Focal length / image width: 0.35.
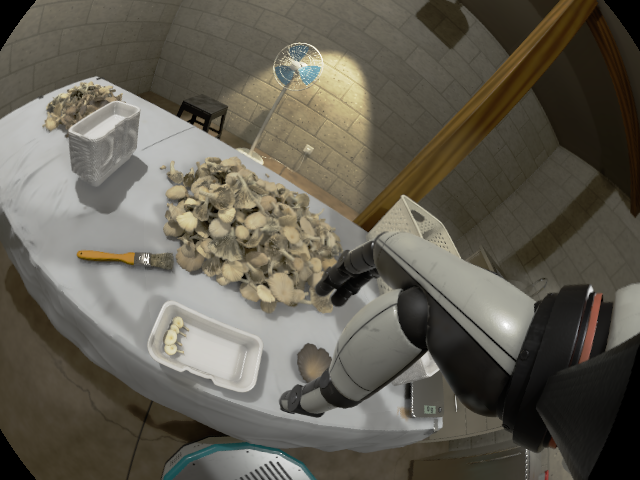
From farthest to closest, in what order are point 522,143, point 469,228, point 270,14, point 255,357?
point 469,228, point 522,143, point 270,14, point 255,357

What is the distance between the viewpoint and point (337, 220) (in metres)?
0.755

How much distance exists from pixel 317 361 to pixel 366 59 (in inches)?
84.75

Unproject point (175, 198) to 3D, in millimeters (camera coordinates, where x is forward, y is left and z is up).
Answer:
(424, 324, 93)

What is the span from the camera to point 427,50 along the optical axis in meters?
1.299

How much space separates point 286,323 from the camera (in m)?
0.422

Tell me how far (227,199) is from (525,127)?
9.233ft

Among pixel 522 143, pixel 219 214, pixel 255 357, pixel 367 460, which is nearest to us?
pixel 255 357

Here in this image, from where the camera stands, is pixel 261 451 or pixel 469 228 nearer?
pixel 261 451

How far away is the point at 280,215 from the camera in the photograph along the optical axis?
47.7 centimetres

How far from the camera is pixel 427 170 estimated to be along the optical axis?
0.762m

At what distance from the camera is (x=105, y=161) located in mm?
288

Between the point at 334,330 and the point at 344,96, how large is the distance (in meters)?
1.986

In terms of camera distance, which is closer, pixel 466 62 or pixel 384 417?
pixel 384 417

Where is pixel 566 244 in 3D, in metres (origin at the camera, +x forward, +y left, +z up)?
(1.130, -2.224, -0.041)

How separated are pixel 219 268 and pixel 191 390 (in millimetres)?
231

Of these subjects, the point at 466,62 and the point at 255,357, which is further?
the point at 466,62

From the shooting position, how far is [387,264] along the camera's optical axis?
0.439 feet

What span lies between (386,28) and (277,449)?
9.111 ft

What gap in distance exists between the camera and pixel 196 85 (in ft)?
5.760

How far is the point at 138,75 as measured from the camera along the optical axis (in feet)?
4.582

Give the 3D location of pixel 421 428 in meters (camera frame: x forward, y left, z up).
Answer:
(0.403, -0.270, -0.502)

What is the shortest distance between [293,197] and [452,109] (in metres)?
2.026
